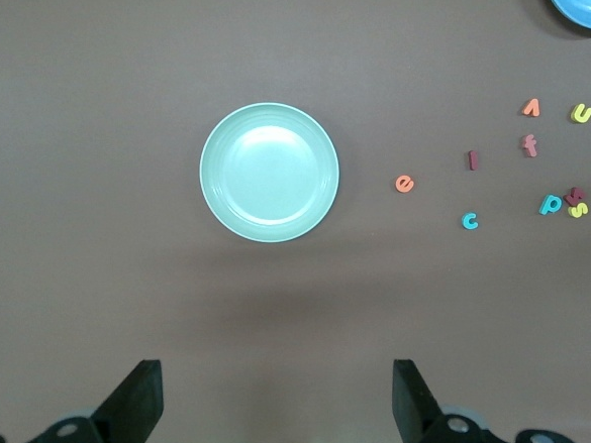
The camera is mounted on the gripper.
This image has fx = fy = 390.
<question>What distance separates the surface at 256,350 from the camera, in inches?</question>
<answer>24.7 in from the camera.</answer>
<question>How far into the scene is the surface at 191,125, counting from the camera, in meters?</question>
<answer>About 0.567 m from the camera.</answer>
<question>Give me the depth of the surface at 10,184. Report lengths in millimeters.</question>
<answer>I'd say 581 mm.</answer>
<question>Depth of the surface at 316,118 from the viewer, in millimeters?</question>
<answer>The camera is 565 mm from the surface at 316,118.</answer>
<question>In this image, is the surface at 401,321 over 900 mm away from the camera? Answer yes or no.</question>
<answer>No</answer>
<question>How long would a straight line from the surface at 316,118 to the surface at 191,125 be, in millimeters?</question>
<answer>Around 181 mm, point to point.</answer>
